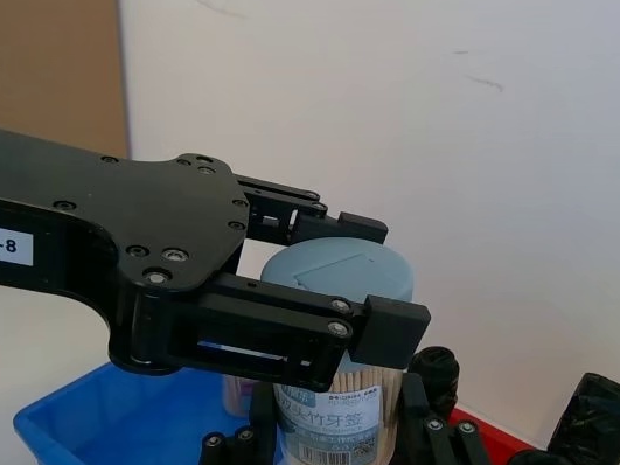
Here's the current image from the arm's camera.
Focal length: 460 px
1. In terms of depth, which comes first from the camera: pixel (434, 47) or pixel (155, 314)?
pixel (155, 314)
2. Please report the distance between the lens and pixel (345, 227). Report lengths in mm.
172
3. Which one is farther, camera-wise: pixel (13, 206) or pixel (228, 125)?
pixel (228, 125)
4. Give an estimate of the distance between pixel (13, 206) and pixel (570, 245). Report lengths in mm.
425
